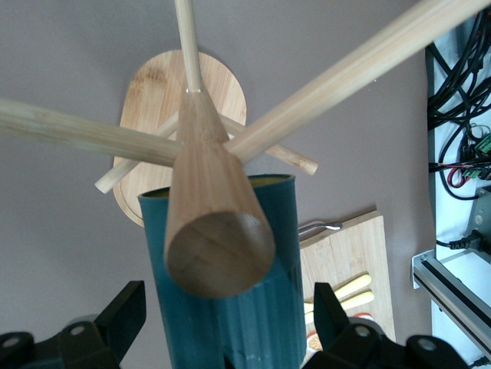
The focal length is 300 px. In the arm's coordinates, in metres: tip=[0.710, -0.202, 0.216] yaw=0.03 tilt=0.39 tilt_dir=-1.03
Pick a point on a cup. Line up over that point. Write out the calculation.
Cup: at (285, 254)
Going straight down, the gripper lands at: (202, 165)
Gap right in the image: about 0.017 m
Gap up in the image: about 0.059 m (measured in the arm's xy plane; from this camera angle, the point appears below the landing spot)
Image right, in the arm's axes = (cos(yaw), sin(yaw)) = (cos(0.03), sin(0.03)) = (1.000, 0.030)
Image up, in the arm's axes = (-sin(yaw), cos(yaw)) = (-0.030, 1.000)
Move = gap right * image right + gap up * image up = 0.017 * (1.000, 0.030) + 0.059 * (-0.030, 1.000) = (0.015, 0.060) m
Goal = tip + move = (0.710, -0.202) + (0.015, 0.060) = (0.725, -0.142) m
Length of the move = sqrt(0.015^2 + 0.060^2) = 0.062 m
Already lined up (within 0.02 m)? 0.062 >= 0.02, so no
